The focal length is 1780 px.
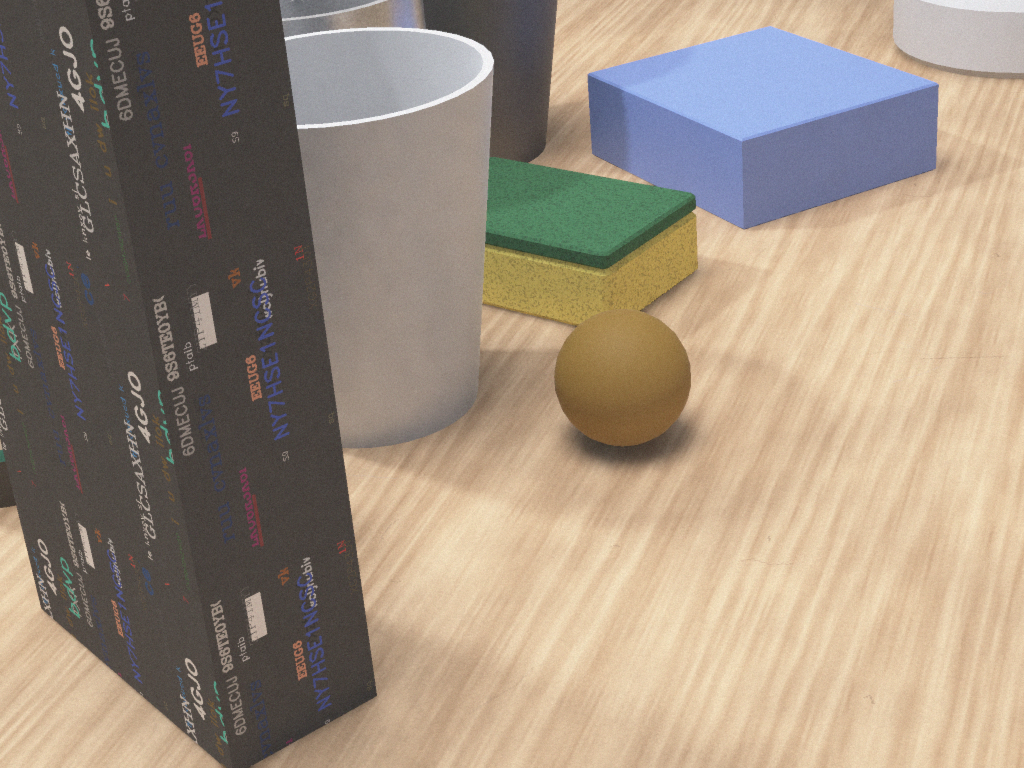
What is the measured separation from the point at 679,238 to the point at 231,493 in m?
0.271

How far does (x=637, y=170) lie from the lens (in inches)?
27.98

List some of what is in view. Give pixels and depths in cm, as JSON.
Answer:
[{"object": "sponge", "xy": [582, 241], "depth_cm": 58.4}, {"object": "cup", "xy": [396, 219], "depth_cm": 49.3}]

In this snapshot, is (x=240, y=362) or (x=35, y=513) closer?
(x=240, y=362)

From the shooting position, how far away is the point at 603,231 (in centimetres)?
59.0

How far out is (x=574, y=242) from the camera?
23.00 inches

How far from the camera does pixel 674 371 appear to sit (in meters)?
0.504

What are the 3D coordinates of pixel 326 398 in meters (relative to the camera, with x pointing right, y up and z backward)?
(-0.040, -0.003, -0.386)

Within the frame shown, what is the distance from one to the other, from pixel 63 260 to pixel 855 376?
26.9 cm

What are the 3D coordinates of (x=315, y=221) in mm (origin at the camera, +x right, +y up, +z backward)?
(-54, 45, -489)

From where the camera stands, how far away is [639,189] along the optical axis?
0.621 m

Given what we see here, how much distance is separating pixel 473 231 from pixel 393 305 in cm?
3.3

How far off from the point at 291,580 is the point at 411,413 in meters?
0.140

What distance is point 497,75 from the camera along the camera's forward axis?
70.6 cm

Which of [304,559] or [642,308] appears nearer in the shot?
[304,559]

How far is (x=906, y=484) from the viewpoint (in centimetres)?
49.2

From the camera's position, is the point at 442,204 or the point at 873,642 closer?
the point at 873,642

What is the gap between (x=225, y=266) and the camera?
35.8cm
